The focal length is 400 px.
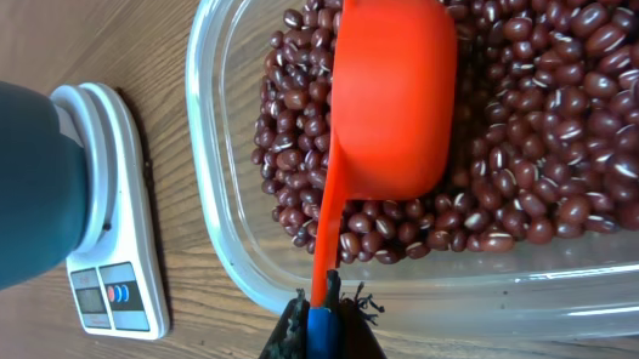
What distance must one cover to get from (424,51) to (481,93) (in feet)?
0.10

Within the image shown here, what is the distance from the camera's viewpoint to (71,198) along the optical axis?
0.934ft

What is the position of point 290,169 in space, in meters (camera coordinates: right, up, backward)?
(-0.010, 0.004, -0.140)

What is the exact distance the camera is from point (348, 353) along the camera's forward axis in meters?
0.07

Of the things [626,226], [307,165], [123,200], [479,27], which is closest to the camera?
[626,226]

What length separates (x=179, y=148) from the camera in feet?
0.95

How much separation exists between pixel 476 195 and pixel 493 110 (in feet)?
0.08

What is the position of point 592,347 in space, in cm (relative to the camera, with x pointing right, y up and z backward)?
(9.0, -5.6, -12.6)

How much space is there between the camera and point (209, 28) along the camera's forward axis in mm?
134

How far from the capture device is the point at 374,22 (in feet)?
0.32

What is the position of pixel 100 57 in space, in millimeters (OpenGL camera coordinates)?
(-208, 116, -380)

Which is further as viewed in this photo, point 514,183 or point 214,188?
point 214,188

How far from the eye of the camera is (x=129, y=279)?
30.7 cm

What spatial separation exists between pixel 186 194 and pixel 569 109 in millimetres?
248

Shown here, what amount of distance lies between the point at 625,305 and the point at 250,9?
0.506 feet

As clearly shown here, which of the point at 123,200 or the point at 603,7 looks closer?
the point at 603,7

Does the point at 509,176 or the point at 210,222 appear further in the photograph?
the point at 210,222

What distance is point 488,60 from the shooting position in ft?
0.37

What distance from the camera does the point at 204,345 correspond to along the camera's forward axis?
0.28 metres

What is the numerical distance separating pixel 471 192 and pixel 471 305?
62mm

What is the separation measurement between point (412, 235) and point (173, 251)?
232 millimetres

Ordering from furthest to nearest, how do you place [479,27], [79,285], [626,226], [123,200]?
[79,285] > [123,200] > [479,27] > [626,226]

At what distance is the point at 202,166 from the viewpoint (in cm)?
13.8
